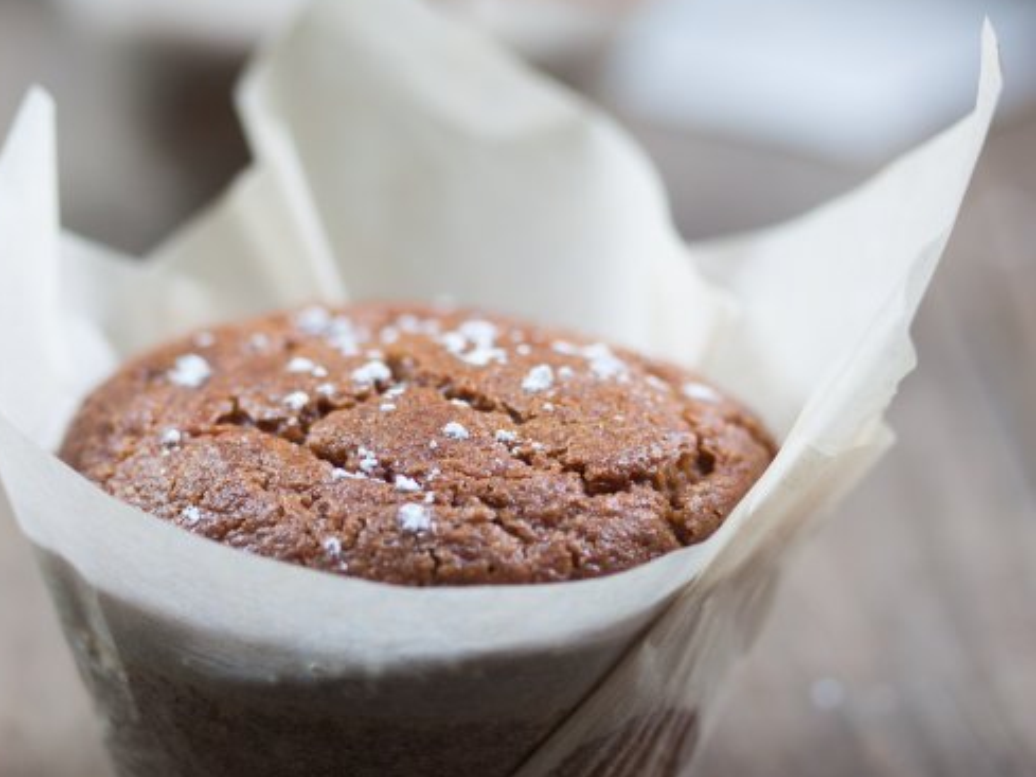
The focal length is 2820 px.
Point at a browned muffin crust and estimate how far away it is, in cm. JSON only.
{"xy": [418, 445], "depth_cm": 28.0}
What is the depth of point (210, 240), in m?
0.346
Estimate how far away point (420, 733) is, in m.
0.270
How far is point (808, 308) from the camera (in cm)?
31.7
